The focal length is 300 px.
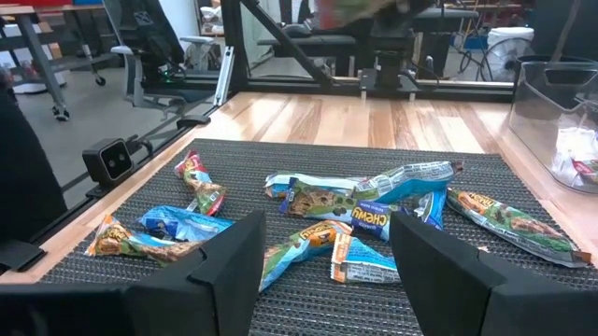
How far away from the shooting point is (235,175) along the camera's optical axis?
410 millimetres

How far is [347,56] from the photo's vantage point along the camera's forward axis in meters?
1.08

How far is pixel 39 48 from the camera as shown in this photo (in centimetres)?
269.7

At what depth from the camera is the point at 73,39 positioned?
3.34m

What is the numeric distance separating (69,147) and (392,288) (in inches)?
99.78

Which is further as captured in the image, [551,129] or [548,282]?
[551,129]

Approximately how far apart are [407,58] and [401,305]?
592 millimetres

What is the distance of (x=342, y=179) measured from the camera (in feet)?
1.17

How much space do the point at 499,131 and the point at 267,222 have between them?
457 mm

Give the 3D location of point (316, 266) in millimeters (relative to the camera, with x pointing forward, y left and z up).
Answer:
(268, -15, -85)

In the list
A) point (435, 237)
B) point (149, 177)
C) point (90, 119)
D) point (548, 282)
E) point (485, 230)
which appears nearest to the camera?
point (548, 282)

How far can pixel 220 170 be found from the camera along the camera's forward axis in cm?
42.4

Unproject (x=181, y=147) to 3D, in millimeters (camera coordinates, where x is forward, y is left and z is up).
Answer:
(494, 192, 37)

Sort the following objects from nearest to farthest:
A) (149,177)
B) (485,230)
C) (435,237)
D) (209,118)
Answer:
(435,237), (485,230), (149,177), (209,118)

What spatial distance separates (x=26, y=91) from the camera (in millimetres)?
3151

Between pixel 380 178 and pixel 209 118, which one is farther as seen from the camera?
pixel 209 118

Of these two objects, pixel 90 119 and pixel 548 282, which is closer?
pixel 548 282

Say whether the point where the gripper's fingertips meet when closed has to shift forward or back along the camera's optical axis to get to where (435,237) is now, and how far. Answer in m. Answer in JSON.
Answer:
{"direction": "back", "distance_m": 0.026}

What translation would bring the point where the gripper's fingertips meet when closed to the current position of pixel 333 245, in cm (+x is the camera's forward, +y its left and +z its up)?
(16.6, -2.0, -4.9)

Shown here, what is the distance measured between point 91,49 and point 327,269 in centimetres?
436.7

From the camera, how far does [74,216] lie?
0.34 metres

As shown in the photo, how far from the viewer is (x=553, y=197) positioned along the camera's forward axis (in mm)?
359

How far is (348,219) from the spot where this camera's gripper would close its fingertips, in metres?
0.20

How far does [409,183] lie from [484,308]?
0.26 m

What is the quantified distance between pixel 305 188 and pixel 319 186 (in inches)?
0.61

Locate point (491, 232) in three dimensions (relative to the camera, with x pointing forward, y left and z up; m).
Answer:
(0.304, -0.194, -0.064)

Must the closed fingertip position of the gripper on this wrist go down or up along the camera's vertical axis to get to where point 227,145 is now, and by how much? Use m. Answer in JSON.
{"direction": "up", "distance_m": 0.058}
